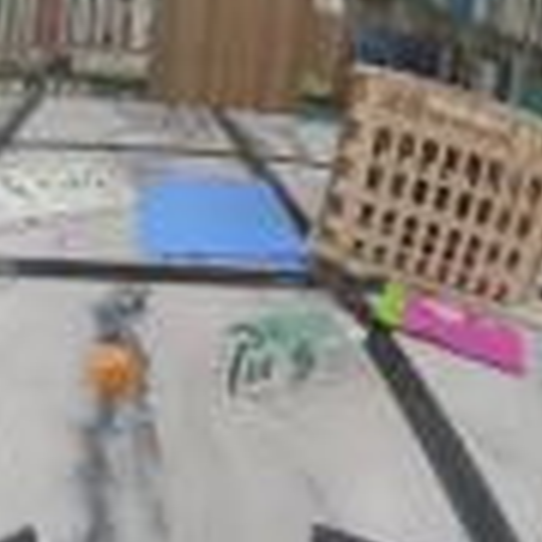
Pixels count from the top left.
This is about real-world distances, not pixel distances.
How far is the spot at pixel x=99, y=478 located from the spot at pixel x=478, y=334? 49.4 cm
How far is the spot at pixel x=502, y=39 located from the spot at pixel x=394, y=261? 250.3 cm
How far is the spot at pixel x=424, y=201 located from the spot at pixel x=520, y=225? 15.2 cm
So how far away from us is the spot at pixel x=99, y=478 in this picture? 34.5 cm
